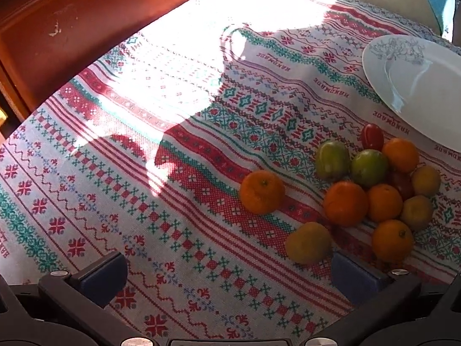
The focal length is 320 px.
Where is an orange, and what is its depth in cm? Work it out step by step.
Position in the image: (345, 202)
Edge pixels: (338, 225), (353, 182)
Size in the image = √((353 − 338)² + (225 − 182)²) = 46 px
True size ≈ 3.2 cm
Depth = focal length × true size ÷ size in the image = 320 × 3.2 ÷ 46 = 22.3 cm
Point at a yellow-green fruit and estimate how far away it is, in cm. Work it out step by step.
Position in the image: (310, 243)
Edge pixels: (289, 258), (328, 231)
Size in the image = √((328 − 289)² + (258 − 231)²) = 47 px
True size ≈ 3.1 cm
Depth = focal length × true size ÷ size in the image = 320 × 3.1 ÷ 47 = 21.1 cm
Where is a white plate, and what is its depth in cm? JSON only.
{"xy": [441, 95], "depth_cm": 29.1}
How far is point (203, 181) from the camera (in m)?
0.240
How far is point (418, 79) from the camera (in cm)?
30.5
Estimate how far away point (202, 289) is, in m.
0.194
